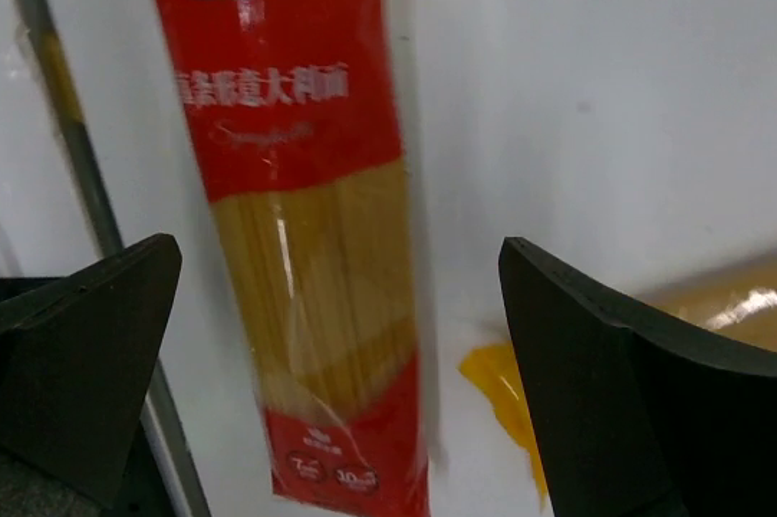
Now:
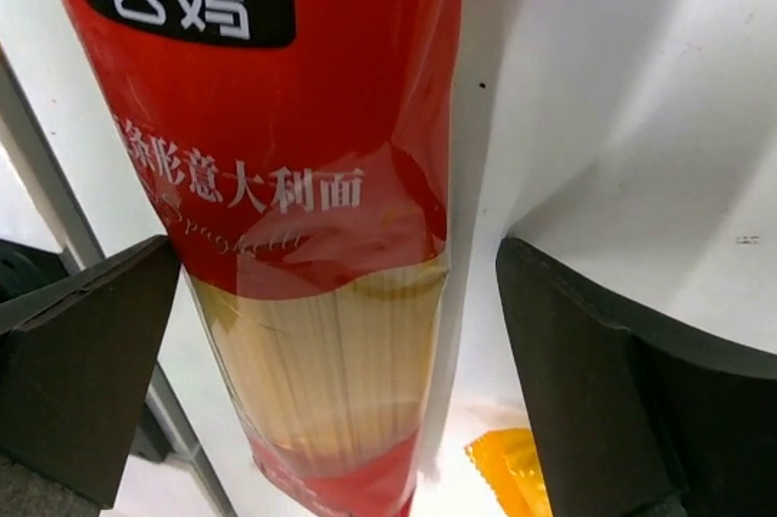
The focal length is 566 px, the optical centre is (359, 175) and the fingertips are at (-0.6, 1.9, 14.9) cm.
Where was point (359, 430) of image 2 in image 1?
[367, 353]
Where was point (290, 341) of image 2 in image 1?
[304, 239]
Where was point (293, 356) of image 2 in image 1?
[306, 260]
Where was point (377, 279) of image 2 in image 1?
[361, 171]
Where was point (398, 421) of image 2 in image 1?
[397, 341]
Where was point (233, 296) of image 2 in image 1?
[267, 194]
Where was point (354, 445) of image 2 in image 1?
[363, 375]
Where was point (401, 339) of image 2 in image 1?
[386, 235]
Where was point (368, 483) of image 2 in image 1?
[383, 424]
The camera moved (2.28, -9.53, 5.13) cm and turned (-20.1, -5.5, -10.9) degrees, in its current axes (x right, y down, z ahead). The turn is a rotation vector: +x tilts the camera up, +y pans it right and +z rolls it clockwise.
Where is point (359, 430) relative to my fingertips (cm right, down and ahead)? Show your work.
Match in image 1: (367, 353)
Lens distortion: small
With the camera's turn undone = (367, 353) rotated by (20.1, 5.5, 10.9) degrees = (406, 154)
Shift in y = 154 - 430 = -276 px
Pixels from centre = 154 - 175 = -21 px
Depth = (focal length * move down - pixels from centre * move ahead) / shift = (566 * (-9.53) - (-21) * 5.13) / (-276) = (-5393.98 - (-107.73)) / (-276) = -5286.25 / (-276) = 19.2 cm
Right of the camera = (x - centre x) * depth / focal length = (359 - 359) * 19.2 / 566 = 0.0 cm
Down from the camera = (y - centre y) * depth / focal length = (430 - 175) * 19.2 / 566 = 8.7 cm
From the fingertips = (right, down, depth) - fingertips = (0.0, 8.7, 19.2) - (-0.6, 1.9, 14.9) = (0.6, 6.8, 4.3) cm
Between the fingers? no
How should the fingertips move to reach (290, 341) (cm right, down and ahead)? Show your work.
Match in image 1: (304, 239)
Lens distortion: small
With the camera's turn undone = (304, 239) rotated by (20.1, 5.5, 10.9) degrees = (366, 32)
Shift in y = 32 - 341 = -309 px
Pixels from centre = 32 - 175 = -143 px
Depth = (focal length * move down - pixels from centre * move ahead) / shift = (566 * (-9.53) - (-143) * 5.13) / (-309) = (-5393.98 - (-733.59)) / (-309) = -4660.39 / (-309) = 15.1 cm
Right of the camera = (x - centre x) * depth / focal length = (290 - 359) * 15.1 / 566 = -1.8 cm
Down from the camera = (y - centre y) * depth / focal length = (341 - 175) * 15.1 / 566 = 4.4 cm
From the fingertips = (right, down, depth) - fingertips = (-1.8, 4.4, 15.1) - (-0.6, 1.9, 14.9) = (-1.2, 2.5, 0.2) cm
Between the fingers? maybe
